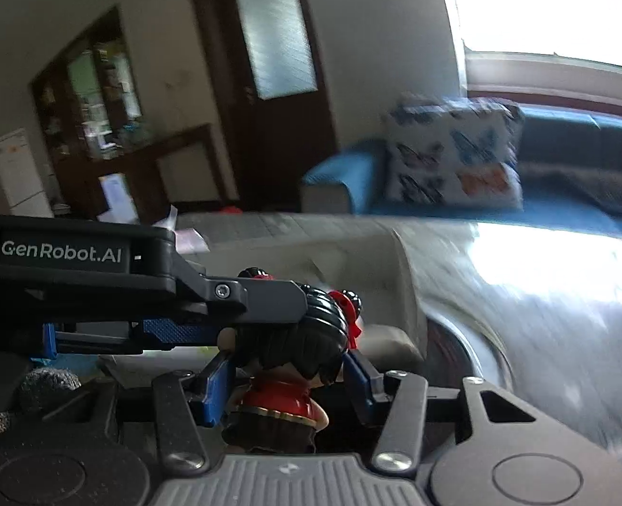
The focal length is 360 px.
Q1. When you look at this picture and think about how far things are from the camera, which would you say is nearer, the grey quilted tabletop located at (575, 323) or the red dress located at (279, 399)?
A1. The red dress.

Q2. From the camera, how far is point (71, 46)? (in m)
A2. 2.552 m.

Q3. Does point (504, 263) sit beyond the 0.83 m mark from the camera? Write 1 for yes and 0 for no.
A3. 0

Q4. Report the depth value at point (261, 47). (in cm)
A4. 225.5 cm.

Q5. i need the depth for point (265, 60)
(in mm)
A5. 2295 mm.

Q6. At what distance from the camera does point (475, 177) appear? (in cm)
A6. 136.6 cm.

